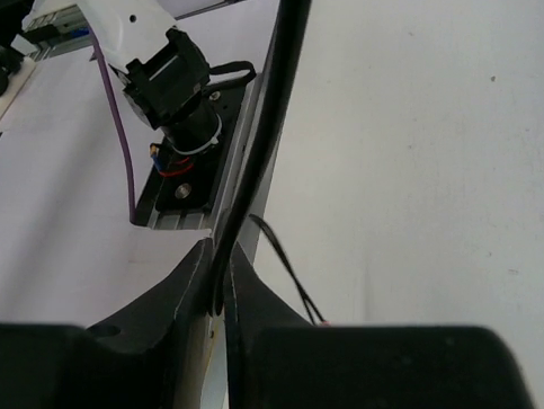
Say the depth of the surface at <505, 95>. Give it in cm. -> Its depth is about 40.9 cm.
60 cm — is the surface at <393, 68> closer than that to the camera? True or false? -> True.
Camera distance of the surface at <376, 109> in cm? -> Close to 45.5 cm.
Depth to the surface at <19, 311>, please. Give it in cm. -> Roughly 47.3 cm.
What is the distance between the camera and the surface at <335, 112> in cm? -> The depth is 47.4 cm.
With the surface at <275, 232> as zero, what's the depth of the surface at <292, 110> in cm? -> About 8.9 cm further away.
